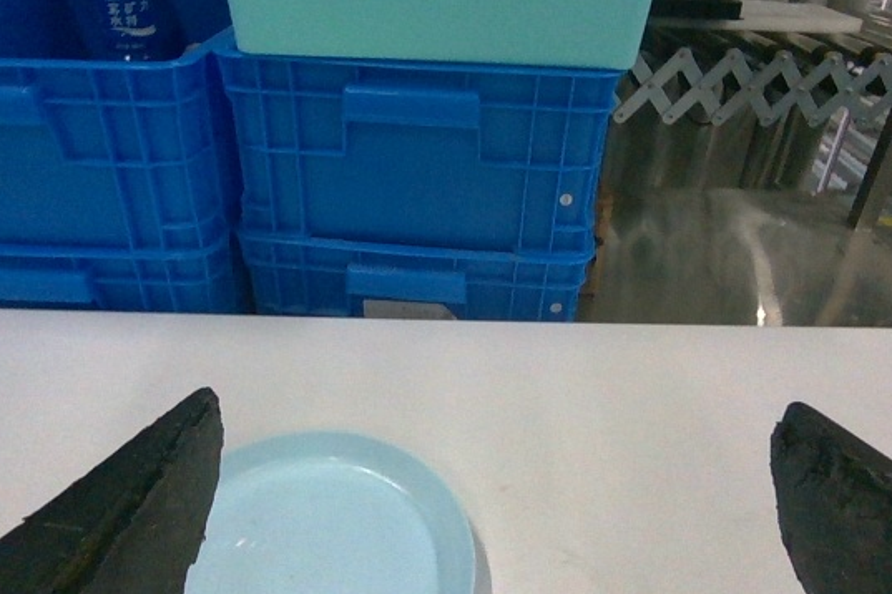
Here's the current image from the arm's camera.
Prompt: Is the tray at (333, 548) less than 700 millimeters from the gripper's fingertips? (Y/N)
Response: Y

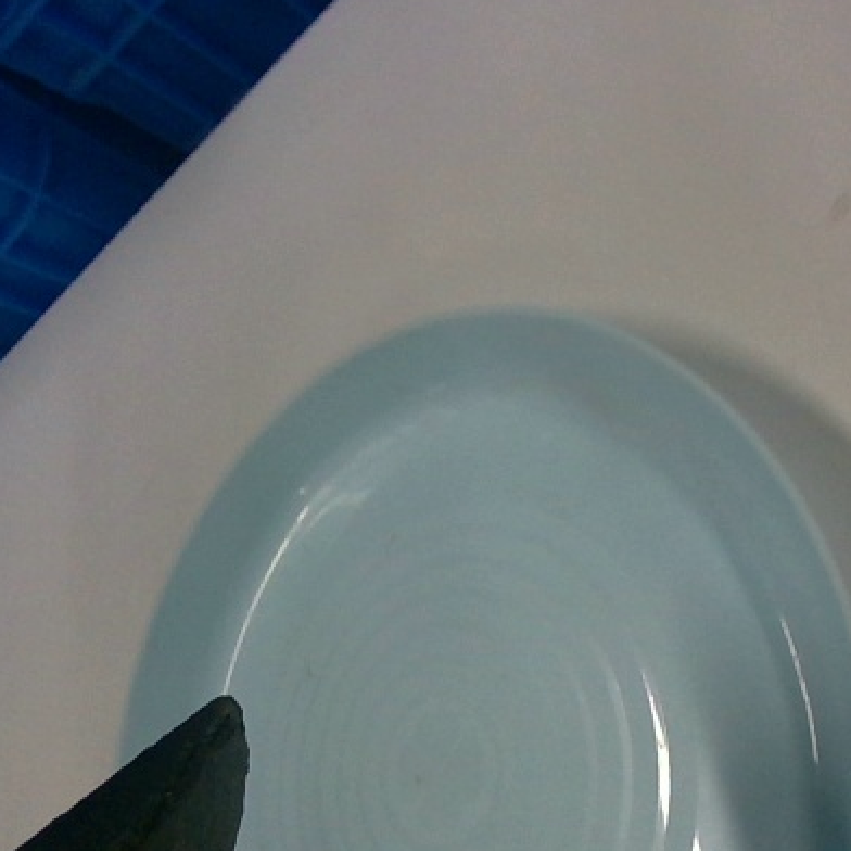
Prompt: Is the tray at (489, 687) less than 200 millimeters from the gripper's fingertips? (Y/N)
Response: Y

